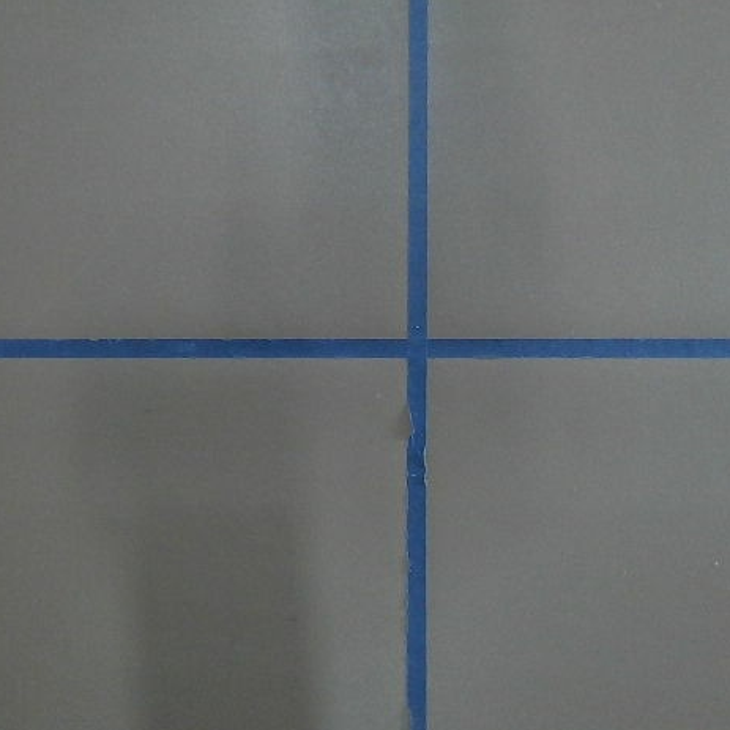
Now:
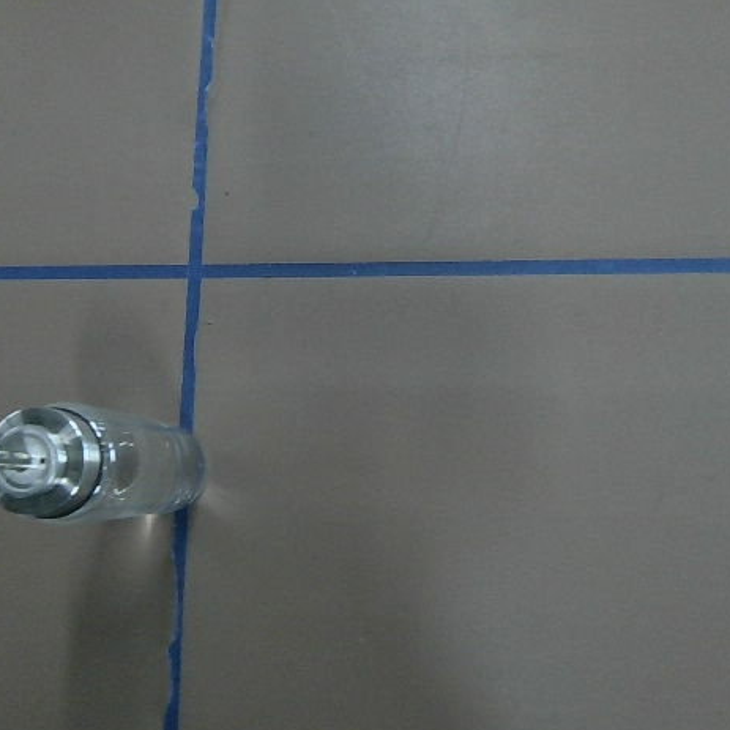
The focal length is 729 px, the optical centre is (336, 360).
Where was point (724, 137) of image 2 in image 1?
[340, 180]
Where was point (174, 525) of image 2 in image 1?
out of view
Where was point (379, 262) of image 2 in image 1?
out of view
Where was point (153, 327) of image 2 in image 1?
out of view
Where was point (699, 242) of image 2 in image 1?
[300, 317]
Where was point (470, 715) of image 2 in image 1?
out of view
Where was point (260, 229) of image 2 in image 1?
out of view
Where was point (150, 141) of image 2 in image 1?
out of view
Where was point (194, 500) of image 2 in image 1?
out of view
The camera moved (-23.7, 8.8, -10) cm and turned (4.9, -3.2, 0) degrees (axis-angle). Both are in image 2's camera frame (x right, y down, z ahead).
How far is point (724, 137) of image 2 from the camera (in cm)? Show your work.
In image 1: (340, 180)
Lens distortion: small
Without the rotation = (340, 180) rotated by (-4.9, 3.2, 0) degrees = (380, 245)
Shift in x = 380 - 724 = -344 px
Pixels from centre = 380 - 336 = 44 px
Depth = (focal length * move right - pixels from centre * move ahead) / shift = (729 * (-23.7) - 44 * (-10)) / (-344) = (-17277.3 - (-440)) / (-344) = -16837.3 / (-344) = 48.9 cm
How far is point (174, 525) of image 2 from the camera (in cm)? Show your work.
In image 1: out of view, so can't triangulate
Depth ≈ 49.0 cm
